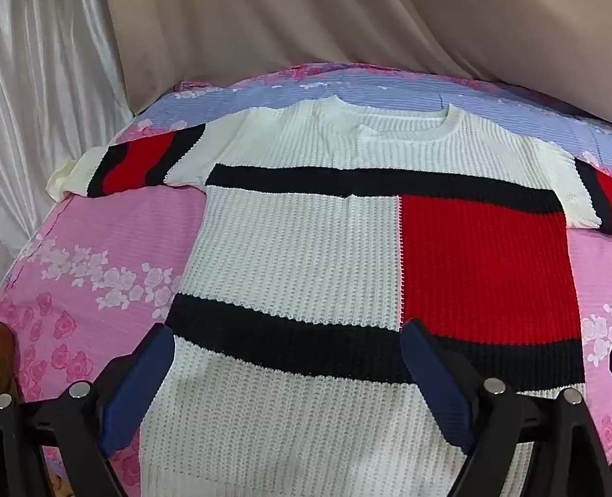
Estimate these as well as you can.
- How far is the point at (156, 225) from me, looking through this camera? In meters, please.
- Roughly 0.336 m.
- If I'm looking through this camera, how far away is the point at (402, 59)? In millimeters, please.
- Roughly 530 mm.
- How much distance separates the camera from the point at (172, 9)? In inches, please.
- Roughly 18.1 in.
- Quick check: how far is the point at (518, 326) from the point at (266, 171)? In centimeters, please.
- Roughly 32.2 cm.
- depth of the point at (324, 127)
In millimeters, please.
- Roughly 421 mm.
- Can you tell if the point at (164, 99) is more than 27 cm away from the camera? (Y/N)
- Y.
